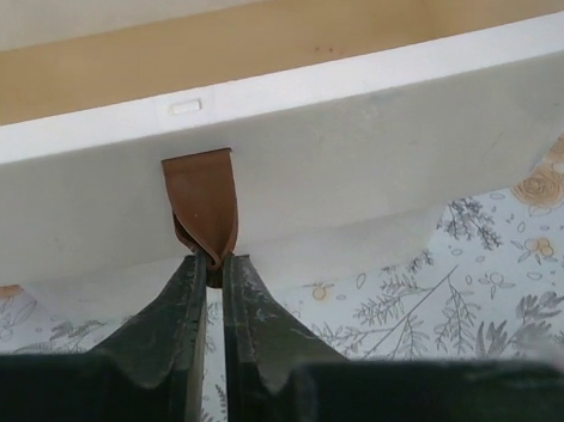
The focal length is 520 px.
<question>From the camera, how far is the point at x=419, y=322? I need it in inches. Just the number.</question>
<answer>13.4</answer>
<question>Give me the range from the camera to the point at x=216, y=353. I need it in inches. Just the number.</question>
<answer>4.6</answer>
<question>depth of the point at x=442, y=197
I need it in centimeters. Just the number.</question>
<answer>20.4</answer>
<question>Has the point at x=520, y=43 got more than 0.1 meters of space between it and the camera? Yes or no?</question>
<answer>Yes.</answer>
